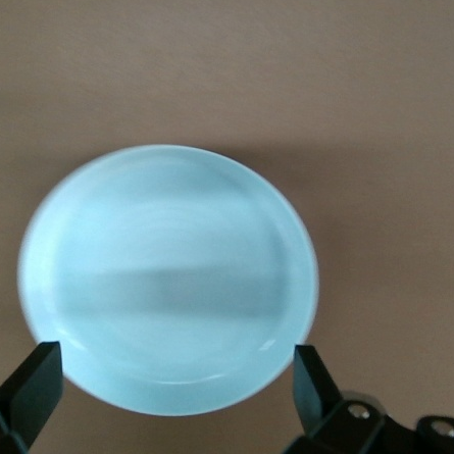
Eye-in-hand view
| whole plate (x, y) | (169,281) |
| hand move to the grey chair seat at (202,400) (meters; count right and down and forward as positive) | grey chair seat not visible |
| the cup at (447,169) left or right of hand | cup not found |
